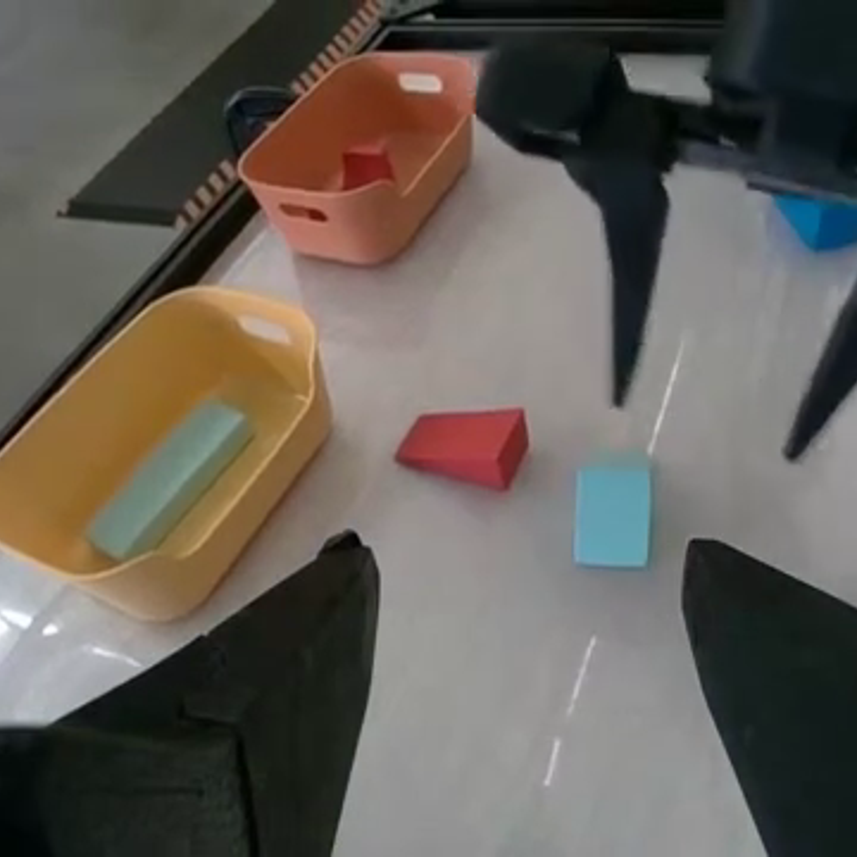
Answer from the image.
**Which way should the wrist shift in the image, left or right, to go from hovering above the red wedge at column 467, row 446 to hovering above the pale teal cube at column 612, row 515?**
right

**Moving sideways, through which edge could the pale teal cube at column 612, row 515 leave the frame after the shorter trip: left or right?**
right

